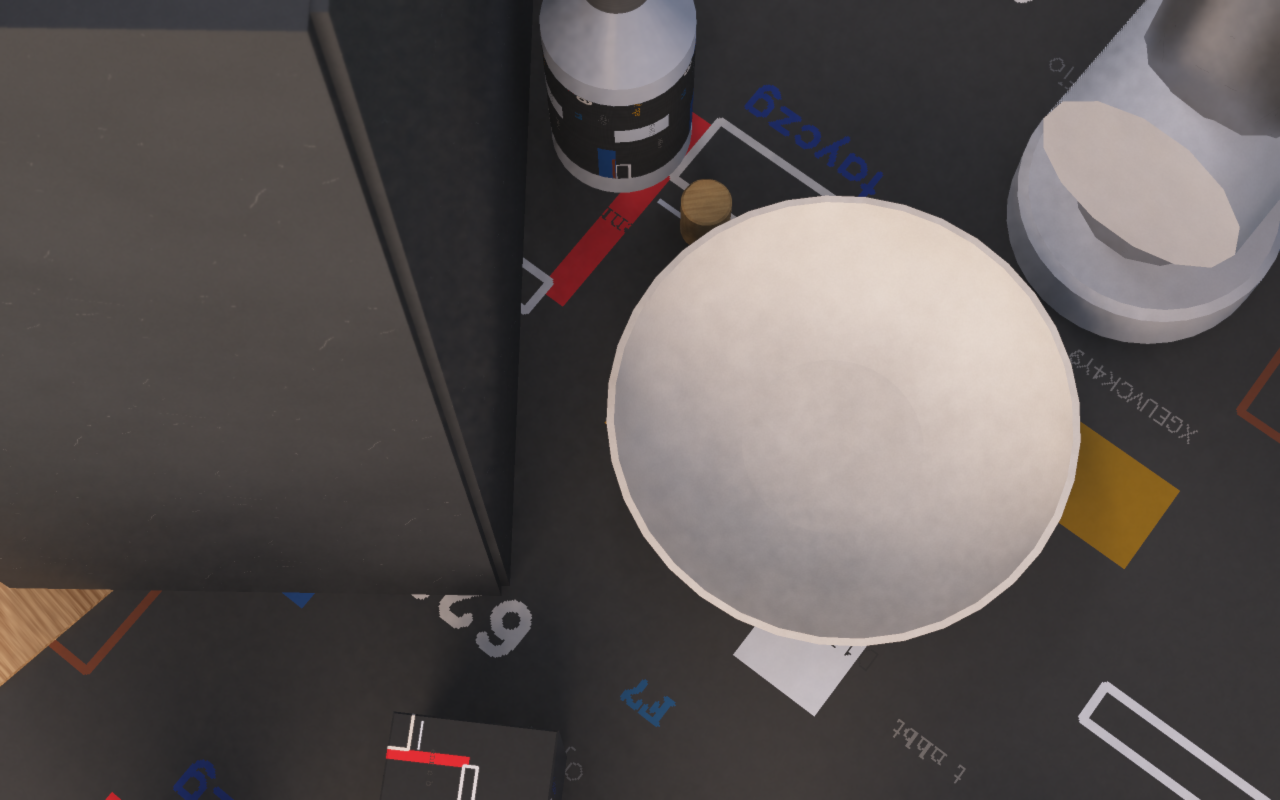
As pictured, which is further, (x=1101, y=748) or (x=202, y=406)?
(x=1101, y=748)

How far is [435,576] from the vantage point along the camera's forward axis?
0.774 meters

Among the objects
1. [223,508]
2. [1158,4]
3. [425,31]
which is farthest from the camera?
[1158,4]

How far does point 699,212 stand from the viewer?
2.732 ft

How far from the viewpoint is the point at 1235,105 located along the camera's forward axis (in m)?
0.681

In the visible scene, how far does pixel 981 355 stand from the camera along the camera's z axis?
82.3 cm

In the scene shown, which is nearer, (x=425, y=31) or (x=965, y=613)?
(x=425, y=31)

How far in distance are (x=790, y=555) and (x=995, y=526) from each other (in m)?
0.086

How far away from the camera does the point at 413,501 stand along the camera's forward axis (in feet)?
2.182

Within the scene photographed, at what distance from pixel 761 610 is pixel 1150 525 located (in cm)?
17.7

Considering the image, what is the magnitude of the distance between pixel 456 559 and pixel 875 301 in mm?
224

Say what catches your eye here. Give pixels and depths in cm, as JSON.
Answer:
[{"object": "cylinder", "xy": [703, 208], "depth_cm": 83.3}]

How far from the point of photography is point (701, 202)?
834 mm

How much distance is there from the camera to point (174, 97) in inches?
14.91

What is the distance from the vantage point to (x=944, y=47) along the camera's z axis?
891mm

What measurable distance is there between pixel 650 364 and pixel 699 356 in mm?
27

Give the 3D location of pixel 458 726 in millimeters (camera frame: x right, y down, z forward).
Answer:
(-68, 123, 719)

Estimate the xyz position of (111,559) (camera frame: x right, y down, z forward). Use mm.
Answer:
(-209, 63, 756)
